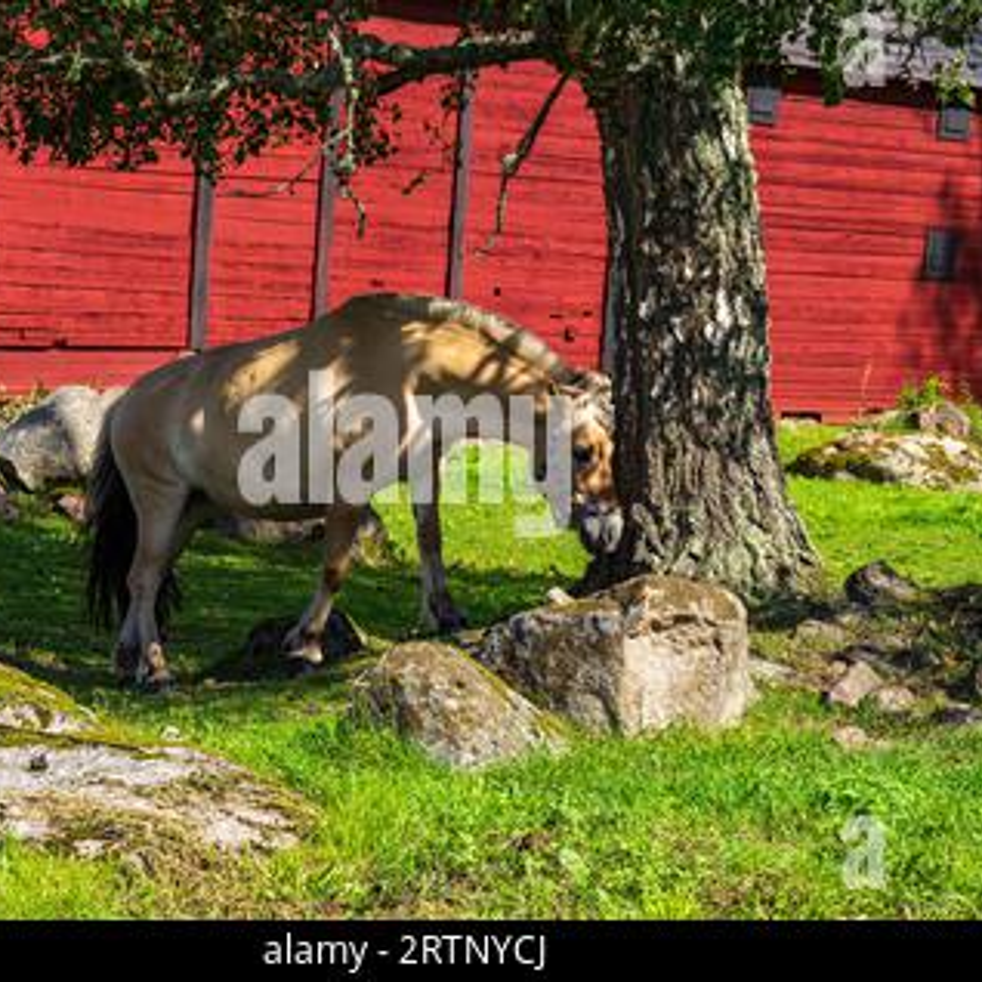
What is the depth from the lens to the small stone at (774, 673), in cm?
1182.0
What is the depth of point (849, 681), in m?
11.562
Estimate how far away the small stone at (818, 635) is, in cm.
1258.6
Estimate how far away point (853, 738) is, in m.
10.473
